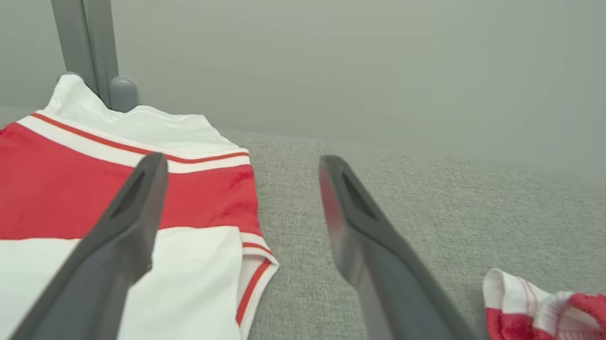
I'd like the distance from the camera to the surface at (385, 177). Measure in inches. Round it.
About 11 inches.
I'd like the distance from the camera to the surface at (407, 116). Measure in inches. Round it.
About 25 inches.
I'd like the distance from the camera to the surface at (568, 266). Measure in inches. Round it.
About 10 inches.
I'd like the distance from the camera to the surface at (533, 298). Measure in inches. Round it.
About 8 inches.
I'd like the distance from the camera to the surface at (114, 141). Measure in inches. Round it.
About 9 inches.
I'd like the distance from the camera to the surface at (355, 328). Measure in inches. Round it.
About 8 inches.
